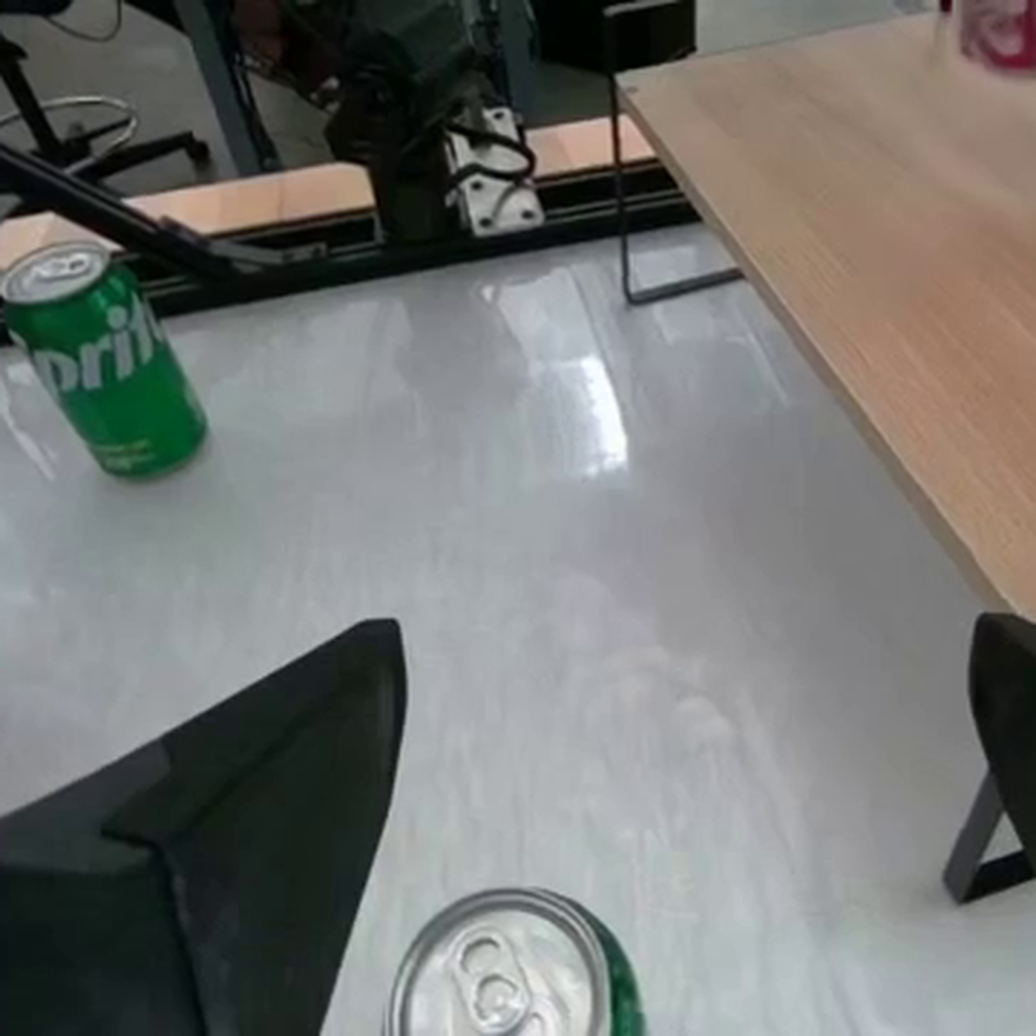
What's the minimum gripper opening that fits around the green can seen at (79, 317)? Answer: 6.5 cm, roughly.
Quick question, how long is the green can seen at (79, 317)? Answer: I make the green can seen at (79, 317) about 13.0 cm.
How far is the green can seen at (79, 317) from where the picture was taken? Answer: Maybe 46.2 cm.
